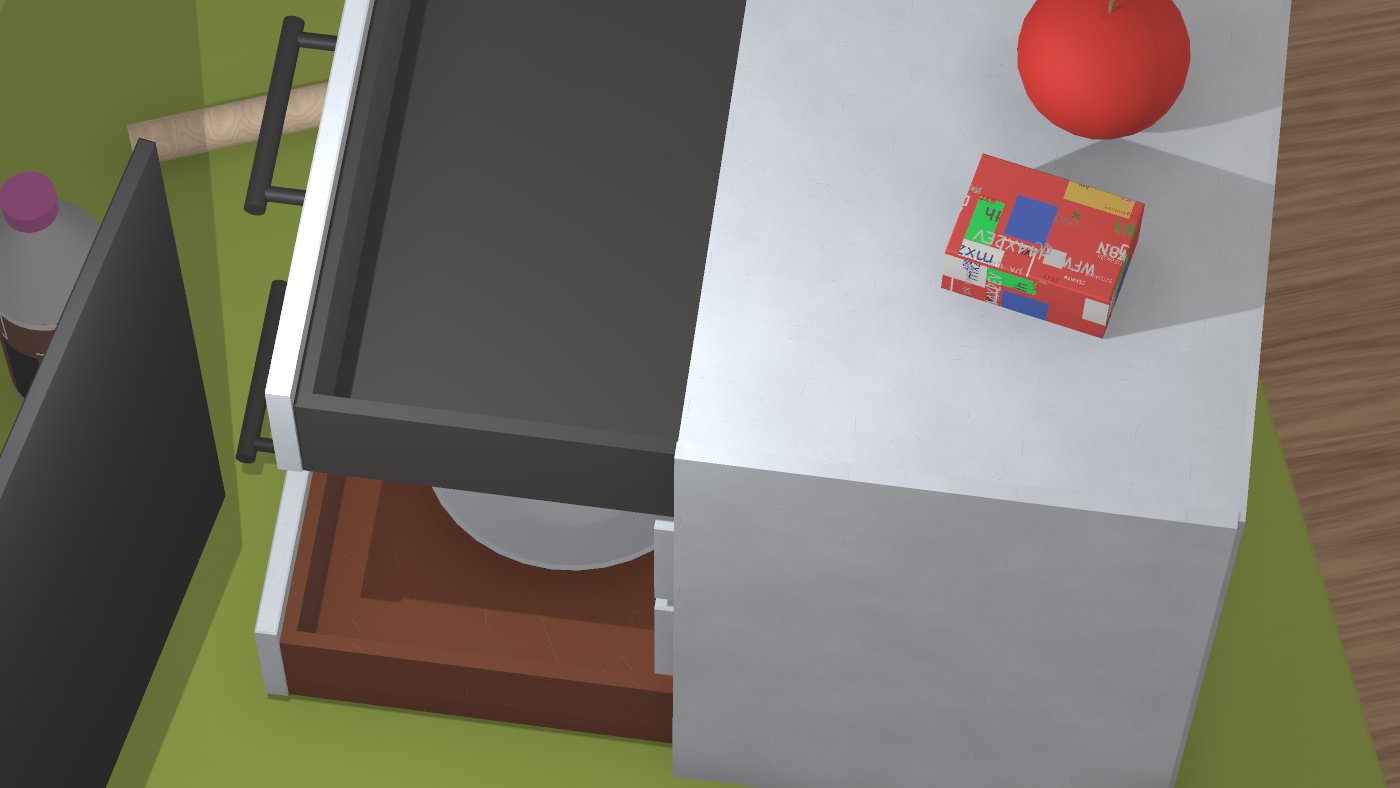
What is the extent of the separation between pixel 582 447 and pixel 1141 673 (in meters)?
0.32

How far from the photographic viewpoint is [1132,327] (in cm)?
209.4

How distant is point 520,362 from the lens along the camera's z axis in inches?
86.06

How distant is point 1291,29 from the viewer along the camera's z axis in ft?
10.93

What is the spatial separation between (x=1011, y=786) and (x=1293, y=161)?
3.414 feet

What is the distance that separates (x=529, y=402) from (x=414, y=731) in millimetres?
306

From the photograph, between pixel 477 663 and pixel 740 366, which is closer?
pixel 740 366

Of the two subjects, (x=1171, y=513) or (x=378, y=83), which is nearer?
(x=1171, y=513)

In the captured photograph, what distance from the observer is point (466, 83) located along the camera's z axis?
7.413ft

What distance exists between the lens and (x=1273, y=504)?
2480 mm

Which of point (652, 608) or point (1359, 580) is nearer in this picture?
point (652, 608)

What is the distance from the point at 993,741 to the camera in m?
2.30

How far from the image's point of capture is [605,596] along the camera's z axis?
2.44 m

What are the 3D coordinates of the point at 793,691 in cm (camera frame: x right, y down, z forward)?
(4.8, 15.3, 227.9)

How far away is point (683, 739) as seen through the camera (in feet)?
7.72

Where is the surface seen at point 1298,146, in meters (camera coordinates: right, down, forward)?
(0.443, -0.183, 3.286)

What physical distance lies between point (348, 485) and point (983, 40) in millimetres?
502
